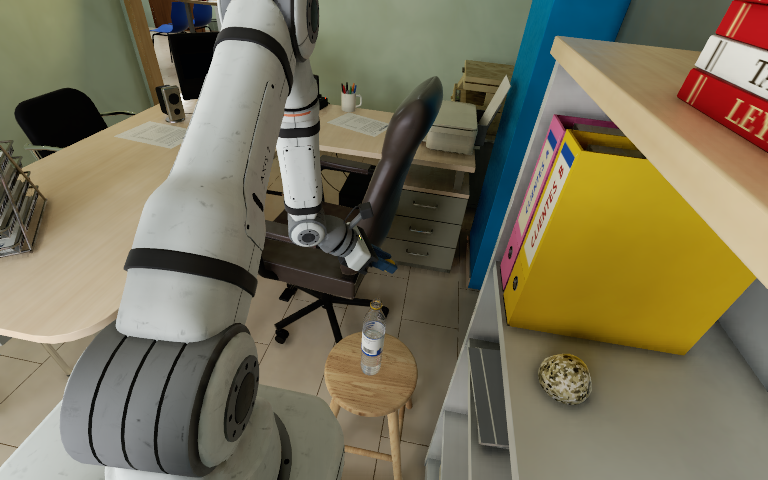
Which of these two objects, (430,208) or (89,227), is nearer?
(89,227)

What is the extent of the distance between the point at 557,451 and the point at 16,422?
6.121 ft

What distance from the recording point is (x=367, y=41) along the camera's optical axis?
2.832 meters

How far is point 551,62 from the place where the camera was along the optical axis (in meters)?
1.401

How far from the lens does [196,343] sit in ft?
0.905

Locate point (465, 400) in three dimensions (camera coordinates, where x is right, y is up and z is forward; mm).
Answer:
(235, -463, 1080)

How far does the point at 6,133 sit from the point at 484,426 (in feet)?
10.440

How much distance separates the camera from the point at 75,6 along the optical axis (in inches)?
103.32

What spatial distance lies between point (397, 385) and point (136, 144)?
1.480 metres

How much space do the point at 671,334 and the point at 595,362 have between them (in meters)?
0.128

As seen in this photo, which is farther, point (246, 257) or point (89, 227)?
point (89, 227)

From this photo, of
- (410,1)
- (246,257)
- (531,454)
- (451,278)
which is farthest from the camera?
(410,1)

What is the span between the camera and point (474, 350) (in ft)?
2.798

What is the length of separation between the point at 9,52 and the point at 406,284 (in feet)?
9.133

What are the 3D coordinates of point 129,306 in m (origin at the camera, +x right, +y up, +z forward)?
(-0.185, -0.048, 0.273)

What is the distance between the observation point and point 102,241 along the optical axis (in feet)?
3.617

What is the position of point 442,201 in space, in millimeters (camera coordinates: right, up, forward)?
(300, 197, 1918)

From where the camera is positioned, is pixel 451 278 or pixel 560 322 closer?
pixel 560 322

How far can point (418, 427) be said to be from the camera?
1.481 metres

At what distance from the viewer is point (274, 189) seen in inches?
111.15

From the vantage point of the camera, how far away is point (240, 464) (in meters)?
0.328

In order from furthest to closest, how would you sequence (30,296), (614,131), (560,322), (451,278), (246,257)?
1. (451,278)
2. (30,296)
3. (560,322)
4. (614,131)
5. (246,257)

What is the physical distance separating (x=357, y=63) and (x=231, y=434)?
3.065 m
